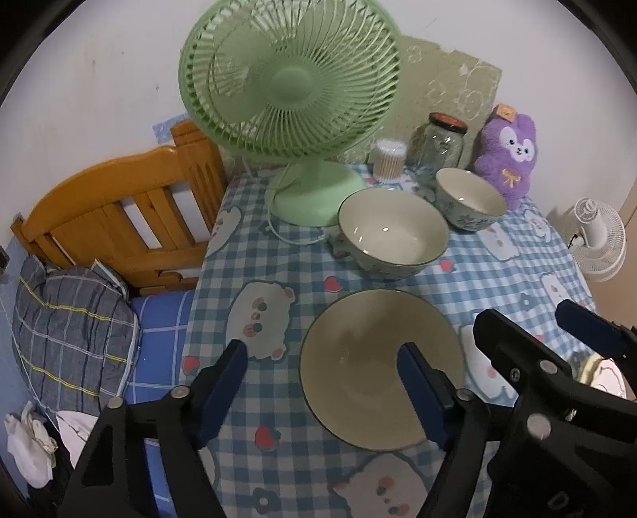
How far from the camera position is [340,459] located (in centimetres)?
18.0

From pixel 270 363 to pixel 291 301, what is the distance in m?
0.07

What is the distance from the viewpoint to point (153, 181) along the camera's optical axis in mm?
393

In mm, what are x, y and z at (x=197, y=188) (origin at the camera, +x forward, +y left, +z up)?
(426, 250, 182)

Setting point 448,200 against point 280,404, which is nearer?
point 280,404

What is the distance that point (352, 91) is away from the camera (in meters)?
0.17

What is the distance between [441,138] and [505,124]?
18.0cm

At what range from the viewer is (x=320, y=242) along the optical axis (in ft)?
1.08

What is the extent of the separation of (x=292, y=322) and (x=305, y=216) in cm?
16.2

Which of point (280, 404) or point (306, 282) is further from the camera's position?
point (306, 282)

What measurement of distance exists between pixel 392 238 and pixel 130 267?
29.47 inches

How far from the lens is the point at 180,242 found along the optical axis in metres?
0.56

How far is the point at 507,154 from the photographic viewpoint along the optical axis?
33.0 centimetres

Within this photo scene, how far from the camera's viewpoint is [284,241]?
0.33 meters

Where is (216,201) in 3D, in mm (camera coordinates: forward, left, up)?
(453, 216, 159)

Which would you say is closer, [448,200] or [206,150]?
[448,200]

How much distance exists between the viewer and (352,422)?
15.5cm

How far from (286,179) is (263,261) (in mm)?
163

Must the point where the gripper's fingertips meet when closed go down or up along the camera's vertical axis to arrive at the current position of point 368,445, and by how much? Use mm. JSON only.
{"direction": "down", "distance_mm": 76}

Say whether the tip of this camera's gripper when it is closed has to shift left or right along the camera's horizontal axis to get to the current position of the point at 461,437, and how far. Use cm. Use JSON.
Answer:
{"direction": "right", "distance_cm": 4.1}

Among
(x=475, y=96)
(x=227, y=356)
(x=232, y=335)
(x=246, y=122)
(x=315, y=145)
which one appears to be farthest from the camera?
(x=475, y=96)

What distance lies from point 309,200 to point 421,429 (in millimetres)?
323

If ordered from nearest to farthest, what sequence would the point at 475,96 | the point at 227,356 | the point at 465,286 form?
1. the point at 227,356
2. the point at 465,286
3. the point at 475,96

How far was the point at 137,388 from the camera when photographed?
0.47 m

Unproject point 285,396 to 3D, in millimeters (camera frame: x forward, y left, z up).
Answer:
(216, 35, -114)

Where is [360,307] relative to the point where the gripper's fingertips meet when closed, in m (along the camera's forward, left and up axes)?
(0.067, -0.032, 0.011)

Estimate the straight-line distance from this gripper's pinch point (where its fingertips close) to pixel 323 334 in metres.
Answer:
0.05
